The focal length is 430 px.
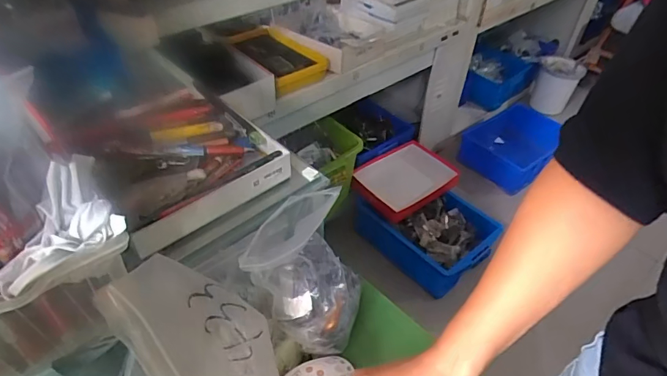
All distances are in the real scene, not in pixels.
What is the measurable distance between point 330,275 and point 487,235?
1.108 metres

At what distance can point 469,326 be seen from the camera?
12.71 inches

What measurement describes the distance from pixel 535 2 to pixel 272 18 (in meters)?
1.263

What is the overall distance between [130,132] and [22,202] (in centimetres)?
20.5

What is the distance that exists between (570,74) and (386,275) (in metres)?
1.540

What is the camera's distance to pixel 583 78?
213.4cm

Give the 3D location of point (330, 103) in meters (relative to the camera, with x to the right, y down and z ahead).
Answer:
(-0.008, -0.246, 1.257)

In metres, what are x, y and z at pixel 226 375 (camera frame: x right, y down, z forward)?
(-0.085, 0.149, 0.344)

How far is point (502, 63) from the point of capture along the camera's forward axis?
2.284 metres

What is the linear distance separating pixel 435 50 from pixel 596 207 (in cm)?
130.2

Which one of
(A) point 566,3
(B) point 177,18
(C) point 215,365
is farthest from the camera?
(A) point 566,3

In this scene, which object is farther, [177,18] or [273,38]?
[273,38]

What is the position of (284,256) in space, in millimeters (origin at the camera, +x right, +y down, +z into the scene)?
(-44, 62, 390)

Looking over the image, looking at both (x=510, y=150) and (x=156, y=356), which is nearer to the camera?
(x=156, y=356)

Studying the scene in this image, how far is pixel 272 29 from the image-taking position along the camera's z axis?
1.305 metres

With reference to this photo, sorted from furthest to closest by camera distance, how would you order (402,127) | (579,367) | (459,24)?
(402,127), (459,24), (579,367)

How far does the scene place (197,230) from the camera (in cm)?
40.9

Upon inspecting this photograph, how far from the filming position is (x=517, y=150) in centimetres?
203.5

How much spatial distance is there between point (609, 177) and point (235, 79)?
839mm

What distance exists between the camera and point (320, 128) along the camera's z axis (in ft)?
4.631

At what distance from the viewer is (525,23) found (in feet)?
7.357

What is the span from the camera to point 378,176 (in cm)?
153.6

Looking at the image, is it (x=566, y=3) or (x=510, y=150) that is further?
(x=566, y=3)
